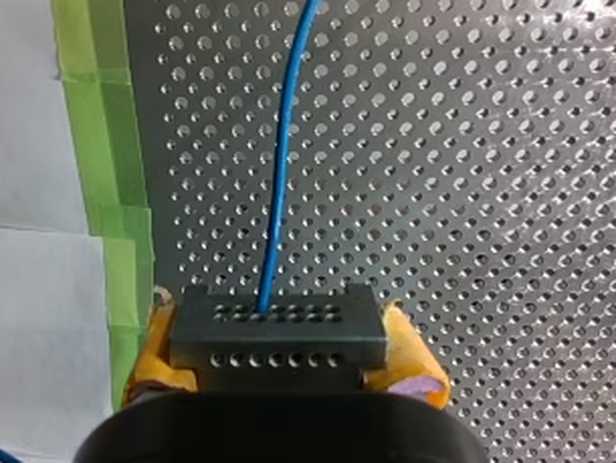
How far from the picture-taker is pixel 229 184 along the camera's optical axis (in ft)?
1.491

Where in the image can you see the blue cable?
(281, 168)

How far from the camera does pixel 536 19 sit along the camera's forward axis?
40.8 cm

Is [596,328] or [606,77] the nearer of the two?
[606,77]

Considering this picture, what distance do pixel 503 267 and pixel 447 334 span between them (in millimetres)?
70

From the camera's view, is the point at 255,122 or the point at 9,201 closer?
the point at 255,122

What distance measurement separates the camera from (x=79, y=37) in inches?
16.50

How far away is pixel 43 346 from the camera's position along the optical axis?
0.522 m

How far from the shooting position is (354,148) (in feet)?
1.449

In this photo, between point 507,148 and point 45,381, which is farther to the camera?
point 45,381

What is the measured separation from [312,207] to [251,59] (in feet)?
0.377

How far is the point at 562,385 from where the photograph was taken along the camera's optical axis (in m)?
0.509

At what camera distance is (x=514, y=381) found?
1.672ft

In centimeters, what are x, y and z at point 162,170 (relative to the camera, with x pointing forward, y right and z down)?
(45.2, -10.9, -4.6)

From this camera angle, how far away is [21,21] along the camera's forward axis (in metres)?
0.417

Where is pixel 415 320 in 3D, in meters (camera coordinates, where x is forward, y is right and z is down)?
(0.492, 0.085, 0.071)

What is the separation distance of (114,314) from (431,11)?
1.100ft

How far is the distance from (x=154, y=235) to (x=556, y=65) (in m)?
0.310
